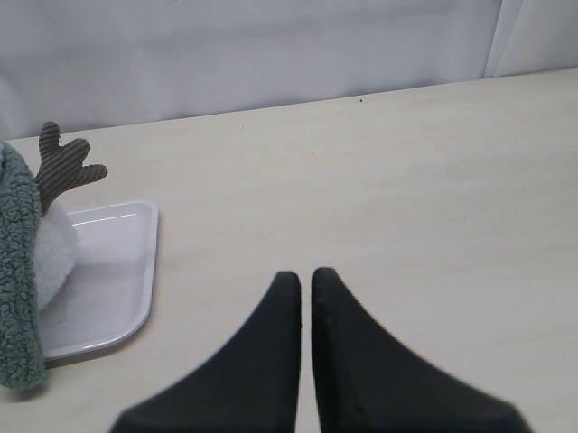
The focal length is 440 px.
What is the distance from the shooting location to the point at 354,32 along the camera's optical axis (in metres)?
0.649

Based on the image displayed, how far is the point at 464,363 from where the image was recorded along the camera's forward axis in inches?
11.94

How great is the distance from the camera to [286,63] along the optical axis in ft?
2.190

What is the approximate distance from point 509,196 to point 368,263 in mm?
176

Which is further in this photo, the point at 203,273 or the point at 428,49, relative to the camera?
the point at 428,49

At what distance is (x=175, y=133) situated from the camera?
64.8 centimetres

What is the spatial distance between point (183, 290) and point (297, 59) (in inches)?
16.31

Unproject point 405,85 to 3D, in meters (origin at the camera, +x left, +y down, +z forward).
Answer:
(-0.183, -0.177, 0.702)

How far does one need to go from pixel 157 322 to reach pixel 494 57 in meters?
0.618

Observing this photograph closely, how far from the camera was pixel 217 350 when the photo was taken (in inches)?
12.98

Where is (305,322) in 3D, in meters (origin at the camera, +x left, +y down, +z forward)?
(-0.013, 0.096, 0.342)

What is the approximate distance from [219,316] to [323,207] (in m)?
0.166

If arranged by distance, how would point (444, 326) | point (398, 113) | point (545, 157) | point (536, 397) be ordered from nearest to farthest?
point (536, 397)
point (444, 326)
point (545, 157)
point (398, 113)

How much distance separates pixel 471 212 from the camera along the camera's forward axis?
43.6cm

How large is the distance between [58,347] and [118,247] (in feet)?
0.380

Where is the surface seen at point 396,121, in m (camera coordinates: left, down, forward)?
(-0.149, -0.105, 0.614)

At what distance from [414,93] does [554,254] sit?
0.373m

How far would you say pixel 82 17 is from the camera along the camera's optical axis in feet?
2.000

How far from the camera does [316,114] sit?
658 mm

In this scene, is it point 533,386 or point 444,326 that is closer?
point 533,386

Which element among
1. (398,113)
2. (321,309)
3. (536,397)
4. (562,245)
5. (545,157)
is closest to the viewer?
(321,309)

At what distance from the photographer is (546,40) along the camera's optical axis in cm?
67.3
